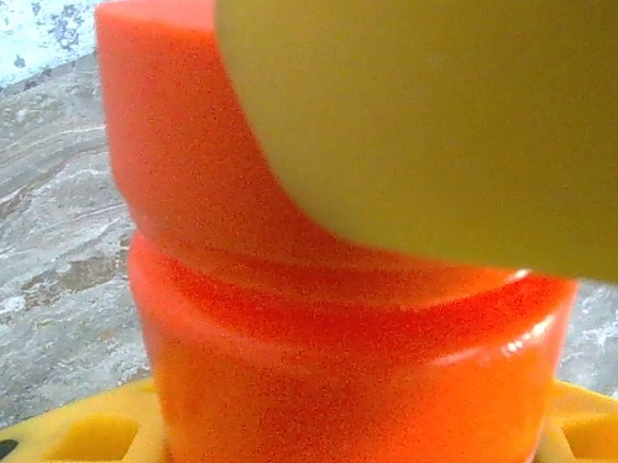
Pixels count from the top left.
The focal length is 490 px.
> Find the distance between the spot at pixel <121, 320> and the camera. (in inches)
13.3 inches
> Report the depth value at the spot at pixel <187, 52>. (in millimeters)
38 millimeters
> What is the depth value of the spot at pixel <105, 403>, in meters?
0.073 meters
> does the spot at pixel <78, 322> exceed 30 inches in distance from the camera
No
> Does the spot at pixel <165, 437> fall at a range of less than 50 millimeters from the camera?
No
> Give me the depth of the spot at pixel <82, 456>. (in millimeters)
69 millimeters
